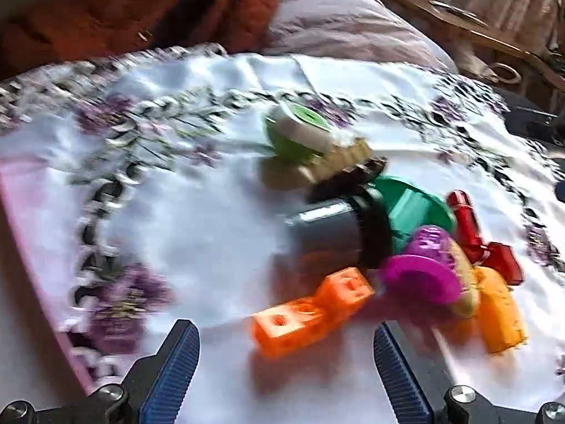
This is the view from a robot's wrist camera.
If y counts upward from the bottom of the image, does min(y of the grey-and-black cylinder seen at <337, 226>, y of the orange block seen at <310, 318>) equal the y of the grey-and-black cylinder seen at <337, 226>?
A: no B: yes
Answer: A
If the picture were flipped upside down, would the grey-and-black cylinder seen at <337, 226> be above the orange block seen at <310, 318>?
A: yes B: no
Answer: B
